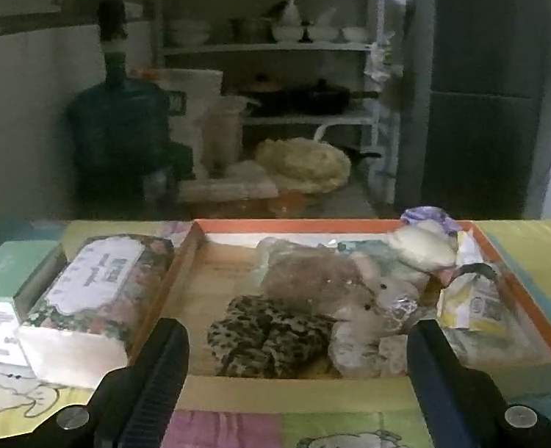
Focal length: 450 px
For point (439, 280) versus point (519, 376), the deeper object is point (439, 280).
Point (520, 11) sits 162 cm from the camera.
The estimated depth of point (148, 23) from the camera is 176 cm.
